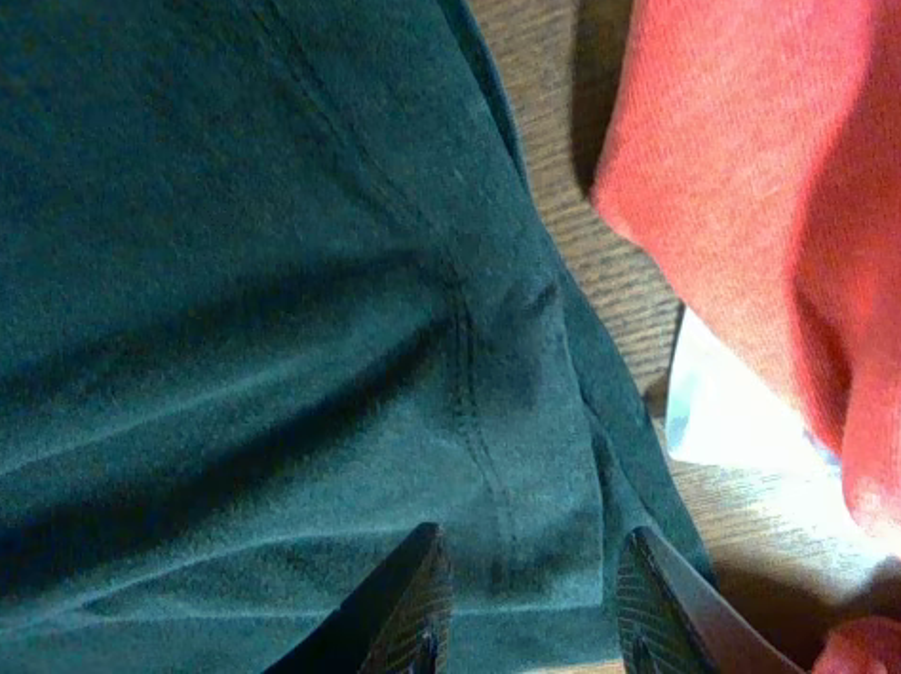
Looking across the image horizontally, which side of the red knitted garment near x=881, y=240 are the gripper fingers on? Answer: Left
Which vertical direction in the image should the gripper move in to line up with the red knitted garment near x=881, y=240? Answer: Up
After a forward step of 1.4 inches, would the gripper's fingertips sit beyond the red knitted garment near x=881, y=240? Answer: Yes
